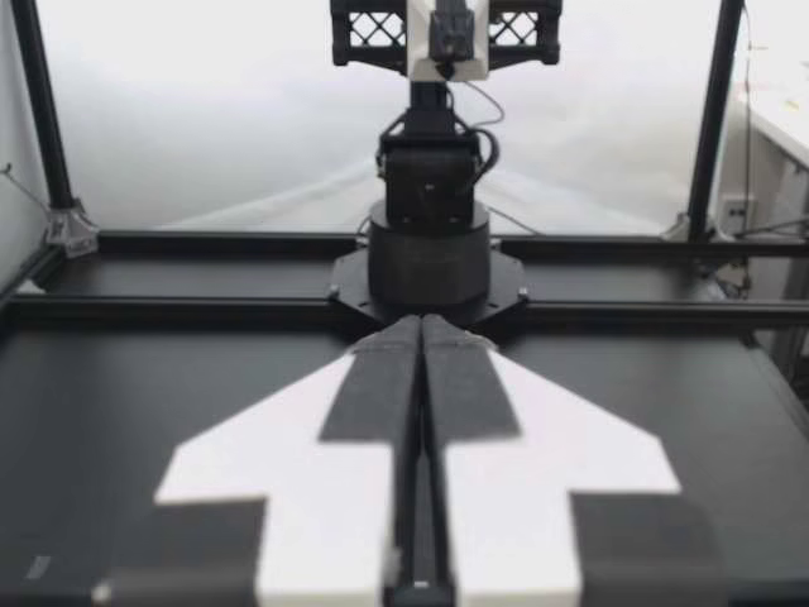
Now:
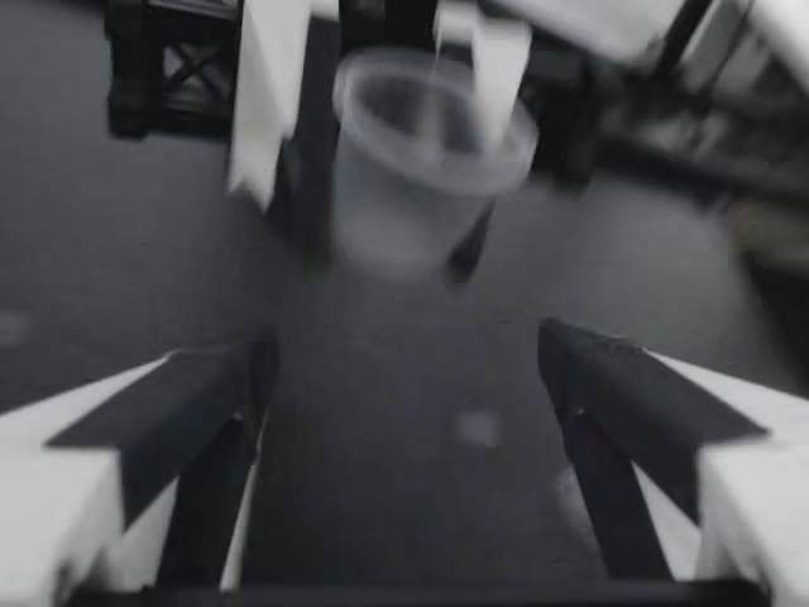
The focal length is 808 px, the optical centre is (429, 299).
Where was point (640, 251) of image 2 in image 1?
[702, 390]
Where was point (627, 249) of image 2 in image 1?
[691, 392]
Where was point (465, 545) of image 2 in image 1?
out of view
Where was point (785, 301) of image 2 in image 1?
out of view
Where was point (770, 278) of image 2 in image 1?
out of view
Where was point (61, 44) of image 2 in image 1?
[244, 363]
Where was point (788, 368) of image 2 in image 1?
out of view
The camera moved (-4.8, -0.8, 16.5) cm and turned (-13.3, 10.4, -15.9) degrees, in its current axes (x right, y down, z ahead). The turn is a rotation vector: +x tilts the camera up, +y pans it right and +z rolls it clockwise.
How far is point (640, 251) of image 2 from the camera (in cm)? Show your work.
Same point in image 1: (702, 390)
Lens distortion: small
With the camera's turn undone = (702, 390) rotated by (13.3, -10.4, 15.9) degrees = (538, 252)
Parallax in x = 538 - 640 = -102 px
Pixels from centre = 538 - 429 = 109 px
Depth = (focal length · move right - pixels from centre · move ahead) / parallax = (808 · (-4.8) - 109 · 16.5) / (-102) = (-3878.4 - 1798.5) / (-102) = -5676.9 / (-102) = 55.7 cm
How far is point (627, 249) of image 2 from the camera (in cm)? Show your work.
Same point in image 1: (691, 392)
Lens distortion: small
With the camera's turn undone = (691, 392) rotated by (13.3, -10.4, 15.9) degrees = (528, 251)
Parallax in x = 528 - 627 = -99 px
Pixels from centre = 528 - 429 = 99 px
Depth = (focal length · move right - pixels from centre · move ahead) / parallax = (808 · (-4.8) - 99 · 16.5) / (-99) = (-3878.4 - 1633.5) / (-99) = -5511.9 / (-99) = 55.7 cm
